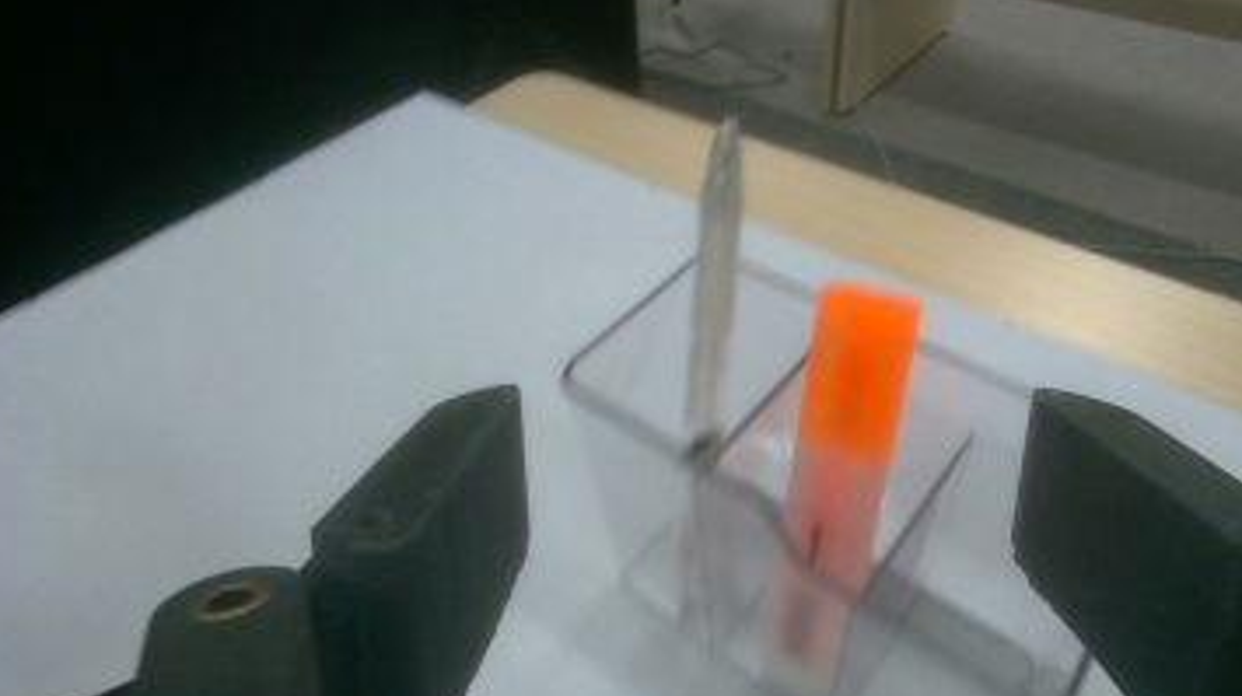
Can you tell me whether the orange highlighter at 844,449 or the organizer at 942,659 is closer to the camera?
The organizer
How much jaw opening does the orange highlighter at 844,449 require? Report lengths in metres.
0.023 m
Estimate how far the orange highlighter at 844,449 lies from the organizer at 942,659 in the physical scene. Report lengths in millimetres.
56 mm
